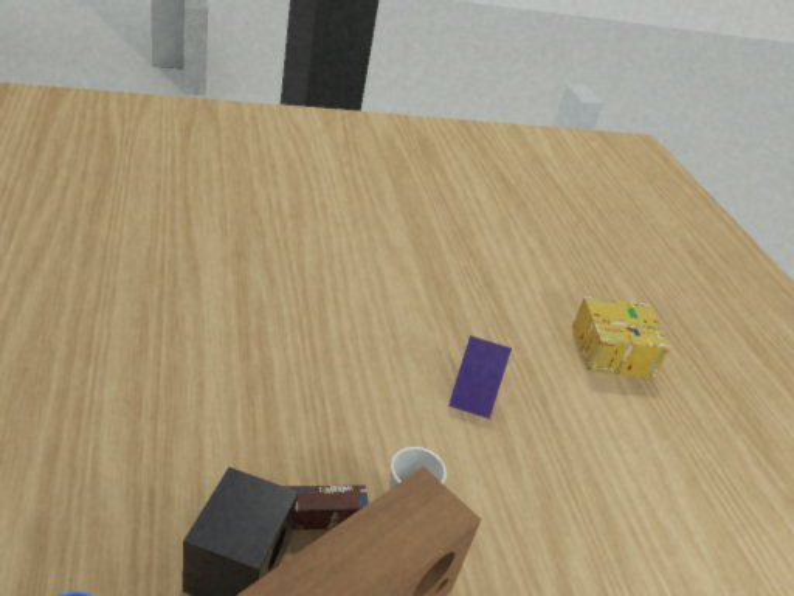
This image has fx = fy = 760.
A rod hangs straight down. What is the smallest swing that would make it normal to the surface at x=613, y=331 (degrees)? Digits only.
2

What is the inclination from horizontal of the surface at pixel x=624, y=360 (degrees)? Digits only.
90

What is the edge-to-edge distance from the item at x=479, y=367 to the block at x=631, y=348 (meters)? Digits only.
0.123

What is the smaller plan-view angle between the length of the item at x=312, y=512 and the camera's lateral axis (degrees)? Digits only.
9

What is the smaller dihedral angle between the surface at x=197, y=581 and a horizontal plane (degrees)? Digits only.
90

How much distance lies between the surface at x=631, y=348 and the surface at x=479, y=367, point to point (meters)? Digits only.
0.184

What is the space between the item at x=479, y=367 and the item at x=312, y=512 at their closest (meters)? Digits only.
0.151

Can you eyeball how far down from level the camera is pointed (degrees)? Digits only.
37

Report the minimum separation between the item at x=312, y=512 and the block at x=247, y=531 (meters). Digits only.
0.005

